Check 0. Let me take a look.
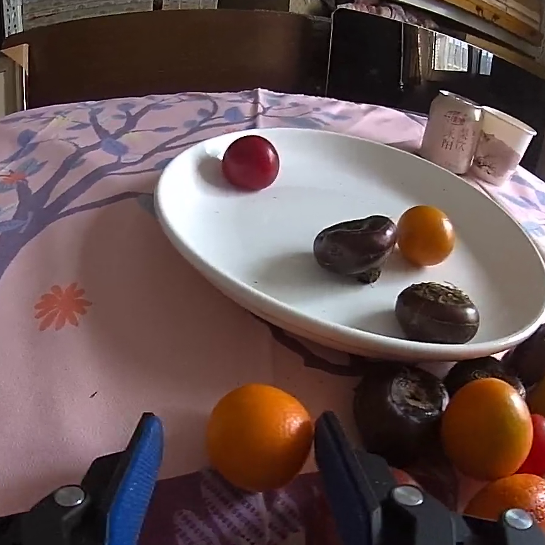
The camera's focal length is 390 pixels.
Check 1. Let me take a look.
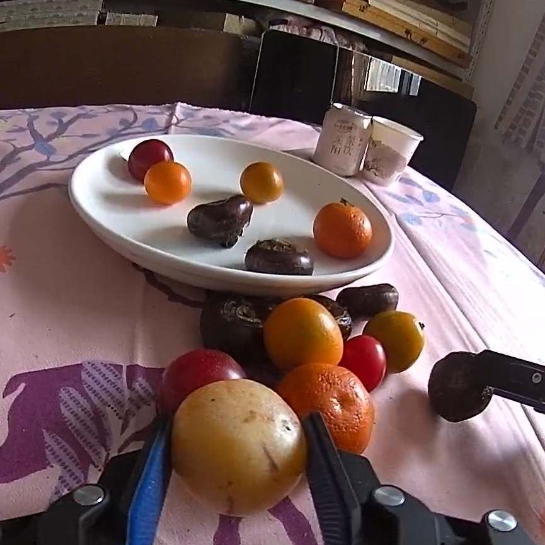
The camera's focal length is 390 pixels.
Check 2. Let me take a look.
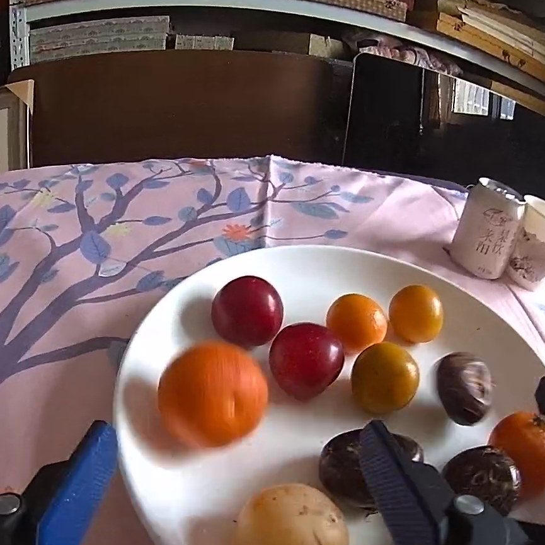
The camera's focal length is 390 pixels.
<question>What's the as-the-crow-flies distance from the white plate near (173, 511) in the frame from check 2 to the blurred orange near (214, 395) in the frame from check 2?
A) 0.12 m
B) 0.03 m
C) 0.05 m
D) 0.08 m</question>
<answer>C</answer>
